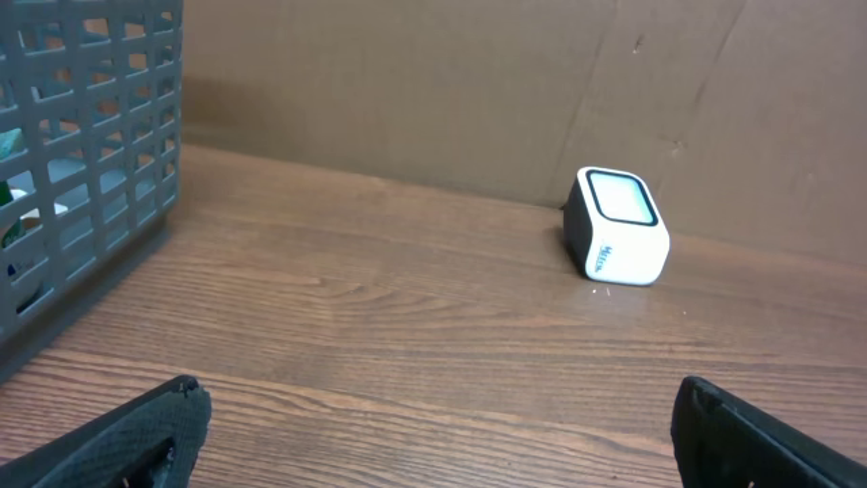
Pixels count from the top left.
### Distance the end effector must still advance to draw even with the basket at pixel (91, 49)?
21.1 centimetres

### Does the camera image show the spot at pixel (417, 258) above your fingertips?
yes

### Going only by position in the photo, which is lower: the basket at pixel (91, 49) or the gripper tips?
the gripper tips

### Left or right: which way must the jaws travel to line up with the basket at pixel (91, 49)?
left

